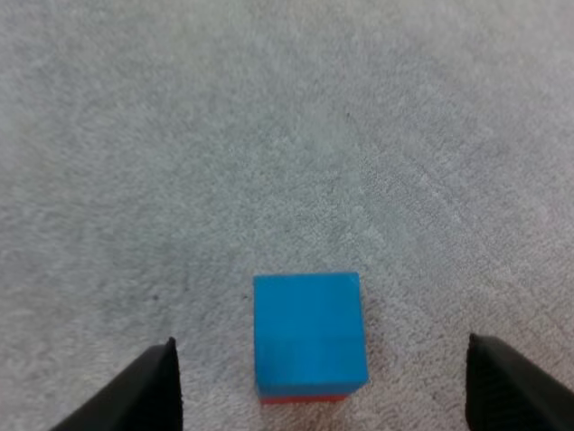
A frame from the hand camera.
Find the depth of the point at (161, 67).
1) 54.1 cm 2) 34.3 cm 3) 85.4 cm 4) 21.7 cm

2)

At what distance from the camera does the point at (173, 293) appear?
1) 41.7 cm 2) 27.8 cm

2)

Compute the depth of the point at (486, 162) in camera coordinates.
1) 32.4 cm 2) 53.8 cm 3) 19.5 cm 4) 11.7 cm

1)

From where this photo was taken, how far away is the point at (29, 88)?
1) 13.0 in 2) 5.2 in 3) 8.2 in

1)

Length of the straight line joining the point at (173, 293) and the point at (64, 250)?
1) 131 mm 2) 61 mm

2)

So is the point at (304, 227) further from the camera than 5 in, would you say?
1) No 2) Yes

2)

